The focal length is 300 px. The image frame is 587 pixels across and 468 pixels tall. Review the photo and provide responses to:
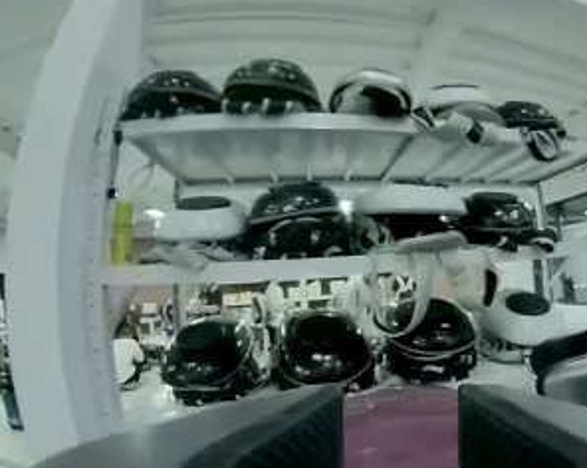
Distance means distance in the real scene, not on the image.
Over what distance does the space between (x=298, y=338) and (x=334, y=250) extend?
30.3cm

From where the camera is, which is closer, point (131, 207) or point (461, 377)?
point (461, 377)

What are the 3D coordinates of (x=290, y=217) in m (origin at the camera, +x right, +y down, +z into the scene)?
(-0.009, -0.044, 0.808)

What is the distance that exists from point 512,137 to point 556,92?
2058mm

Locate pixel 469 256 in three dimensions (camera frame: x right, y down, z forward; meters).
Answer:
(0.497, 0.067, 0.756)

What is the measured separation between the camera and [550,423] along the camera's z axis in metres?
0.051

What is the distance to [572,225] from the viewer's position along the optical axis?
13.005 feet

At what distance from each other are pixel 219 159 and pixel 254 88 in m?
0.395

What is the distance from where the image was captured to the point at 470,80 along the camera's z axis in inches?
76.91

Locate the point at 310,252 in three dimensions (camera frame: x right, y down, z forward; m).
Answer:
(0.044, 0.051, 0.825)

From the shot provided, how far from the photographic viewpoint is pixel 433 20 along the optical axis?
1439 mm

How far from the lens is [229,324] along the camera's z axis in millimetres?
1144

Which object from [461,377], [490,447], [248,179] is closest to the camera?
[490,447]

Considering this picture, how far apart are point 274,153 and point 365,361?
30.73 inches

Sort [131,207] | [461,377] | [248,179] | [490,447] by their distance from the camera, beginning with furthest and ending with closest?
[248,179] > [131,207] > [461,377] > [490,447]

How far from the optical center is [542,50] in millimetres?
1433

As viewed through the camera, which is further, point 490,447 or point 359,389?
point 359,389

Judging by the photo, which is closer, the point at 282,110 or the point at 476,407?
the point at 476,407

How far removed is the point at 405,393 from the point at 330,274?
44.6cm

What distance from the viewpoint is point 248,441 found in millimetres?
77

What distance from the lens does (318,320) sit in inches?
38.76

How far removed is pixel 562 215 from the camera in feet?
13.932

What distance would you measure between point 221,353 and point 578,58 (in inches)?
113.22
